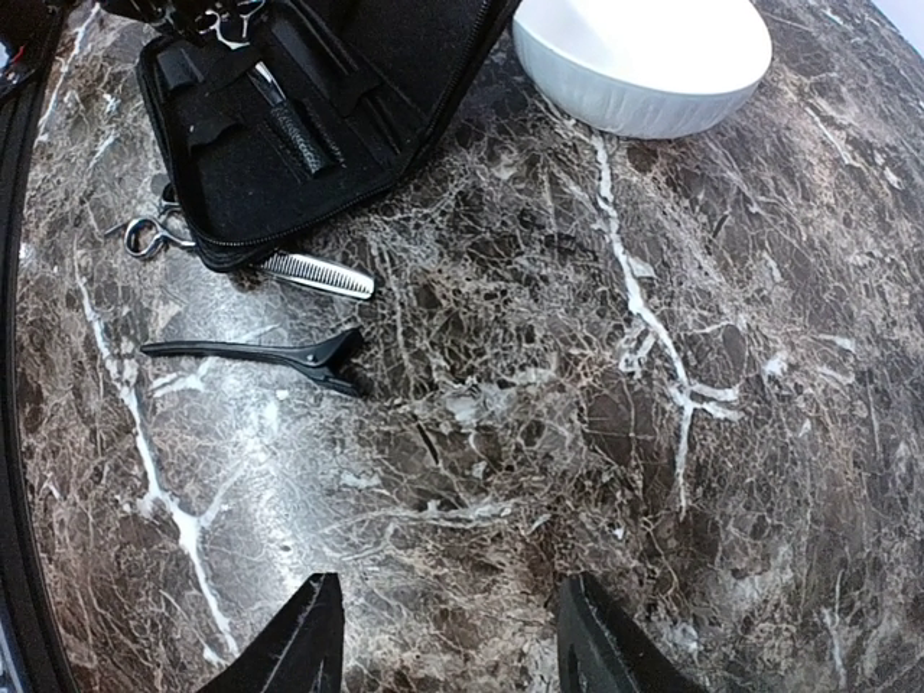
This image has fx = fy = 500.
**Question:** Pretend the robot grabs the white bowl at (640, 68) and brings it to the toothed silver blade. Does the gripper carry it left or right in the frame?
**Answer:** left

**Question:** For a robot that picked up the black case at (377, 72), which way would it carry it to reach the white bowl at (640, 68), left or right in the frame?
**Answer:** right

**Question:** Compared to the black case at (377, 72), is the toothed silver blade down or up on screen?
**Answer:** down

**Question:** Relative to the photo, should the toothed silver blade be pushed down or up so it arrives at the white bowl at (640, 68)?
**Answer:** up

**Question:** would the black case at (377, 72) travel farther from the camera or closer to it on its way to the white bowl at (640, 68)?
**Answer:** closer

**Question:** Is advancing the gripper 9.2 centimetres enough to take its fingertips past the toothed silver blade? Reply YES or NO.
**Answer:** NO.

